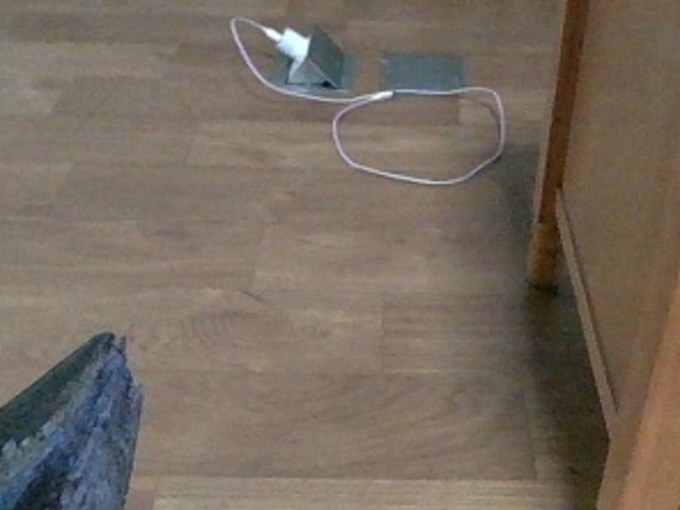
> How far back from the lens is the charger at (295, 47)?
135.1 cm.
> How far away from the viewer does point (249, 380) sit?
86.2 cm.
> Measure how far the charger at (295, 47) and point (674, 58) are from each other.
95.5 cm.
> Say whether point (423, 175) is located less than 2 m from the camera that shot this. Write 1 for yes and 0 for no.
1
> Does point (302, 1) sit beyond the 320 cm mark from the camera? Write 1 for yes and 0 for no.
0
